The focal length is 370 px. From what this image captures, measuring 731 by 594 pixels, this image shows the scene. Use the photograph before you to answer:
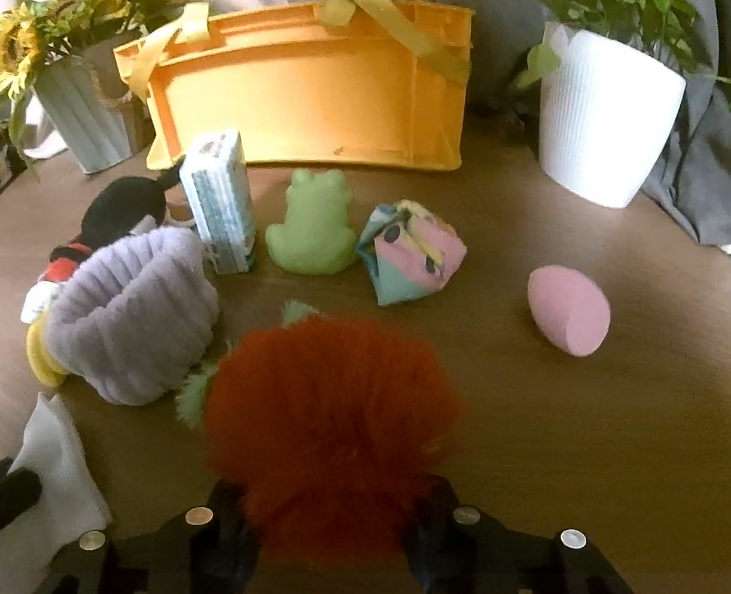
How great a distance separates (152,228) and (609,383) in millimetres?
270

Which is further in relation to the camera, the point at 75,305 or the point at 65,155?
the point at 65,155

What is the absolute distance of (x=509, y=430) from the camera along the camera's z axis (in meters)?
0.139

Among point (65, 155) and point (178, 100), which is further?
point (65, 155)

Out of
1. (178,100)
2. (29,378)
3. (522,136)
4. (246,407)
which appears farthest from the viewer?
(522,136)

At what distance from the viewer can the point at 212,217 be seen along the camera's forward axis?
173mm

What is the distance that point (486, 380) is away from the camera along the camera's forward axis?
0.156m

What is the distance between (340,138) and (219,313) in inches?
7.01

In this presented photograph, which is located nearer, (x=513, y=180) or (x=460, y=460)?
(x=460, y=460)

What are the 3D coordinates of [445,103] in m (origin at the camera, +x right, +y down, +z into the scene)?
(0.063, -0.148, 0.249)

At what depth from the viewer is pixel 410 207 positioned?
0.177 metres

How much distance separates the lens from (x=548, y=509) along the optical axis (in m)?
0.114

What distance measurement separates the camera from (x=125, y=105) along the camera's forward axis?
314 mm

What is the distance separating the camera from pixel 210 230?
0.178 meters

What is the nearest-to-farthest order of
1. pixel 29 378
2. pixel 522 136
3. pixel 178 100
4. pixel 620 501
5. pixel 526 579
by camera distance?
pixel 526 579
pixel 620 501
pixel 29 378
pixel 178 100
pixel 522 136

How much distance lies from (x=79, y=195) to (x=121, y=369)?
1.035ft

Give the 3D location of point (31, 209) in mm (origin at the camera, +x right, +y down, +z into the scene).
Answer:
(-409, -132, 312)

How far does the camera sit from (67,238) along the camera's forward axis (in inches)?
9.68

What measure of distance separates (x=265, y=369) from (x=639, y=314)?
0.746 ft

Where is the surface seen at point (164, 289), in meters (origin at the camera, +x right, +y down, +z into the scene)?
(-0.079, -0.005, 0.132)

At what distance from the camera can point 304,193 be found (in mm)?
195

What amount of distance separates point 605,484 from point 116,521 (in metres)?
0.207

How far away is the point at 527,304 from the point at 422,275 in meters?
0.068
